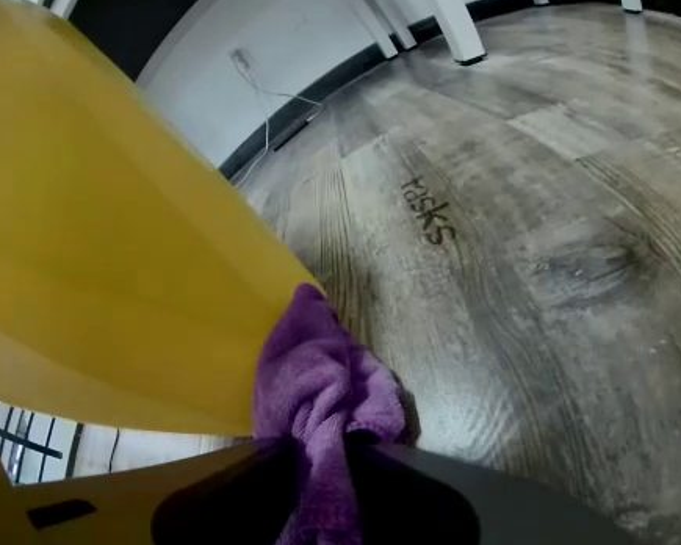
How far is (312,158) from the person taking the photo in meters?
0.491

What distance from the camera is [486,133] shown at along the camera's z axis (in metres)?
0.223

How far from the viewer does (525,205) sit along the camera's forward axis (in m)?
0.148

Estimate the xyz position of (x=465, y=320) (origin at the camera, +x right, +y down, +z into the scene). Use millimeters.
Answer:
(72, 25, 127)

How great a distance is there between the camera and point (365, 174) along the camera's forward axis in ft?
1.002

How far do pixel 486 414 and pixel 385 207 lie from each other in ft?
0.641

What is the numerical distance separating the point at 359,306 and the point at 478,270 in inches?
3.40

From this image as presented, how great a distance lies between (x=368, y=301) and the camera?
0.577 ft

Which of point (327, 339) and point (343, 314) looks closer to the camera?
point (327, 339)

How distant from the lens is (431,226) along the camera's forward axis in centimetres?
18.7

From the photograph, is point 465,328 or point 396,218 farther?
point 396,218

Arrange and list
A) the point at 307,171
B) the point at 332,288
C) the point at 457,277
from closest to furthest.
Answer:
1. the point at 457,277
2. the point at 332,288
3. the point at 307,171

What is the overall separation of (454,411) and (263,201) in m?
0.529

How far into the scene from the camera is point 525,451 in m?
0.071

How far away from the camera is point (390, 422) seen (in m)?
0.097

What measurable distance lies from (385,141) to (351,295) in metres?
0.265

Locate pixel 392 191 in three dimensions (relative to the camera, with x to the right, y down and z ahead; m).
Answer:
(0.053, -0.084, 0.246)

